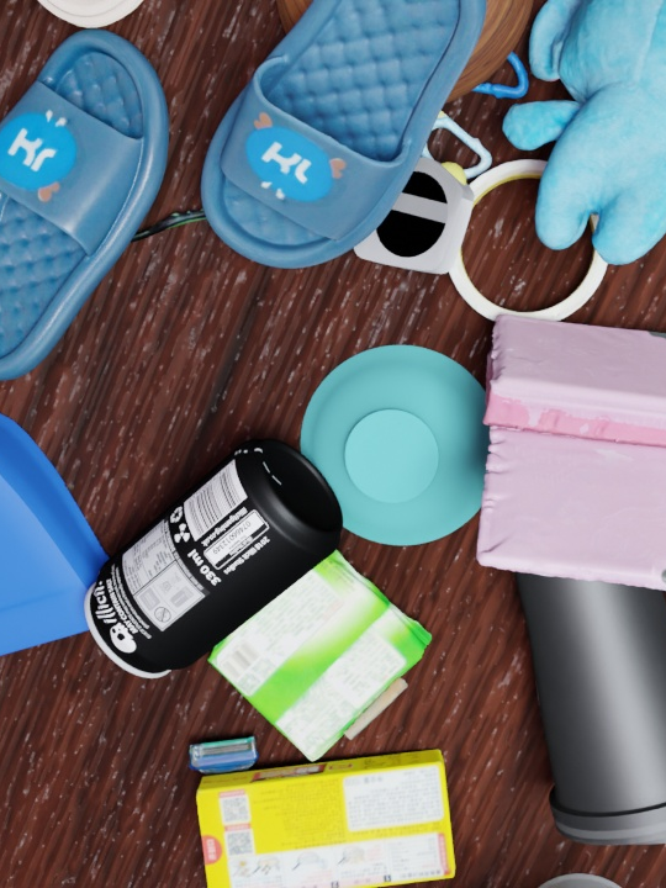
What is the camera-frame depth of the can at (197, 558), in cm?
65.4
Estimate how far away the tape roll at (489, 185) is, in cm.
64.9
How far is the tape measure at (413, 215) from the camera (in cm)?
64.4
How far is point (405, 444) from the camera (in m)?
0.636
